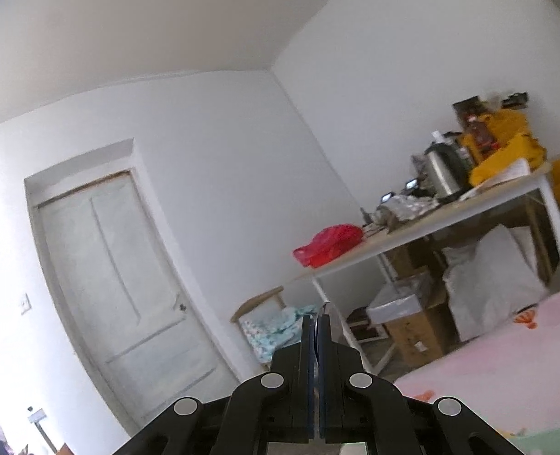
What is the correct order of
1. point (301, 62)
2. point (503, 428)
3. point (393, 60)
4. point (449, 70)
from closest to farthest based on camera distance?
point (503, 428)
point (449, 70)
point (393, 60)
point (301, 62)

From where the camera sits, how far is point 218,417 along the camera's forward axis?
67mm

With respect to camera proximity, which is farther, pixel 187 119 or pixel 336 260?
pixel 187 119

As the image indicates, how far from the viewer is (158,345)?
146.5 centimetres

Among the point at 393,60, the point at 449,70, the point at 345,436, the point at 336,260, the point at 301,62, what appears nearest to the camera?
the point at 345,436

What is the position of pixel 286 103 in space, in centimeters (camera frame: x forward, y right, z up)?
(245.6, 3.3, 115.8)

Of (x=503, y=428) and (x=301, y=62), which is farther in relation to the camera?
(x=301, y=62)

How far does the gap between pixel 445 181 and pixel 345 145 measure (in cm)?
149.6

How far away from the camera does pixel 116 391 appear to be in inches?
48.16

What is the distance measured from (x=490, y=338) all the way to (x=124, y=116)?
7.461 feet

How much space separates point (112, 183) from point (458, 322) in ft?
7.318

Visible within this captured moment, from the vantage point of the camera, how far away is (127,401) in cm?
123.0

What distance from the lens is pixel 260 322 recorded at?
57.87 inches

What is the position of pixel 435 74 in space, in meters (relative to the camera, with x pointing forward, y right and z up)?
(1.496, 0.998, 1.084)

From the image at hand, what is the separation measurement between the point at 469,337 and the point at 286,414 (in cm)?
137.9

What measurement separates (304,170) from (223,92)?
0.985 m

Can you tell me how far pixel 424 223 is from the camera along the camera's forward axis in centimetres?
77.5

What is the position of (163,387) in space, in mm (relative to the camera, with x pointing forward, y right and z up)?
(1371, -731, -913)

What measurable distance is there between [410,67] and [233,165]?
4.717 ft

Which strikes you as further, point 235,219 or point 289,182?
point 289,182

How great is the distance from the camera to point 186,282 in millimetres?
1633

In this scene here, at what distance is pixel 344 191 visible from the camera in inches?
93.01

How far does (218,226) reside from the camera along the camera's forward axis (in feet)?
5.719
